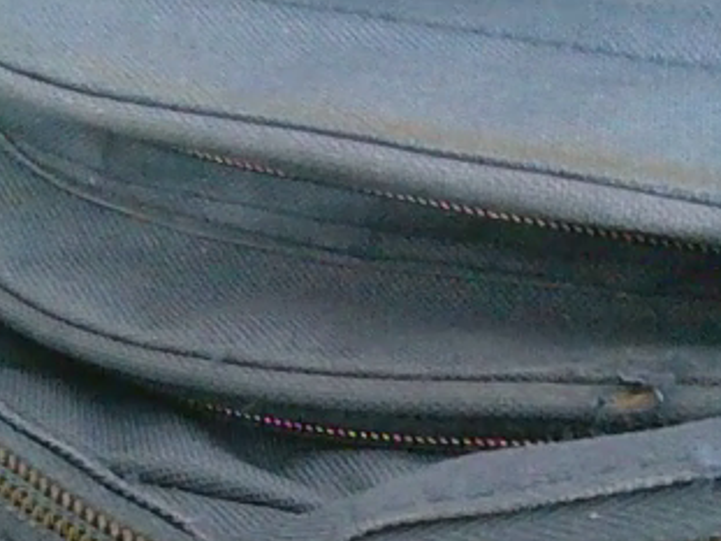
What is the Euclidean distance between pixel x=86, y=525 and pixel x=66, y=370 in inches?

1.8

Work out how far pixel x=267, y=474 is from the camera's viewpoint. [inches]

4.8

Quick one: pixel x=86, y=525 or pixel x=228, y=8, which is farther out from the camera?

pixel x=228, y=8

